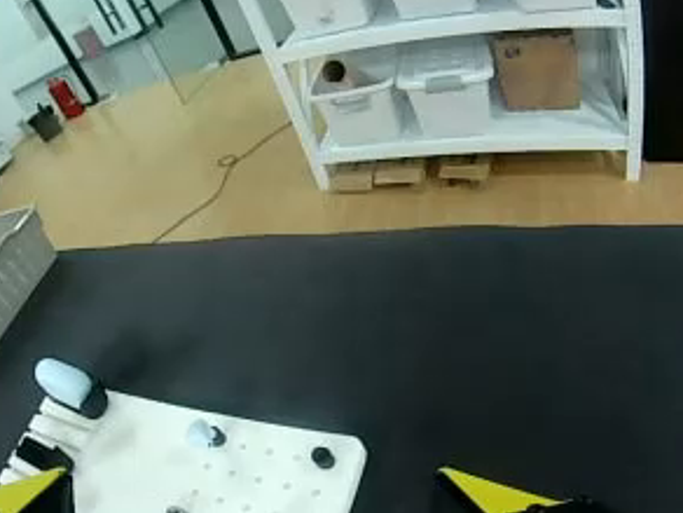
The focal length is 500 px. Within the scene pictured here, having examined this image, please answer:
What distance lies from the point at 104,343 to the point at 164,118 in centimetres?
304.7

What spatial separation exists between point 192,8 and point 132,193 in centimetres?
183.7

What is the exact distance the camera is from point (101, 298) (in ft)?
1.576

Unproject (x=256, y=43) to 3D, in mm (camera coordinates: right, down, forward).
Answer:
(-610, -1663, 3552)

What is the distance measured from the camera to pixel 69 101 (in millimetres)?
4083

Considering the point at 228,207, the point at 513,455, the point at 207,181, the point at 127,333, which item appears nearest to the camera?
the point at 513,455

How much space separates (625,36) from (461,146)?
0.705 m

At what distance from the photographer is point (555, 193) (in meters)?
1.533

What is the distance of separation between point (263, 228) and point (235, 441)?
1574mm

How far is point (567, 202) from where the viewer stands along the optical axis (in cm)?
148.5

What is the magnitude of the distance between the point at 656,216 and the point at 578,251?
1281 millimetres

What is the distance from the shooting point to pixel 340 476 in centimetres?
26.9

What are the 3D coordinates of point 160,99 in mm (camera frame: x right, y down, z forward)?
(-1346, -1232, 3488)

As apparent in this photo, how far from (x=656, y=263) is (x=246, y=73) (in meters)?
3.309

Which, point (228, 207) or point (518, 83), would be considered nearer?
point (518, 83)

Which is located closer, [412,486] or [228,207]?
[412,486]

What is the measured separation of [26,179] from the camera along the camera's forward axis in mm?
3333

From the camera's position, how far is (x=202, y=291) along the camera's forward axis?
1.439 feet

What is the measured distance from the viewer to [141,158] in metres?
2.754

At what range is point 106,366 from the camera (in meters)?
0.400

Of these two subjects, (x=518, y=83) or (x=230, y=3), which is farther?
(x=230, y=3)

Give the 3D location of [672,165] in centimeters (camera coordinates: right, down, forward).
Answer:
(119.9, -35.3, 147.1)

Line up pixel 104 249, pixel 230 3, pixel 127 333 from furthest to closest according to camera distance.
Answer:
pixel 230 3
pixel 104 249
pixel 127 333
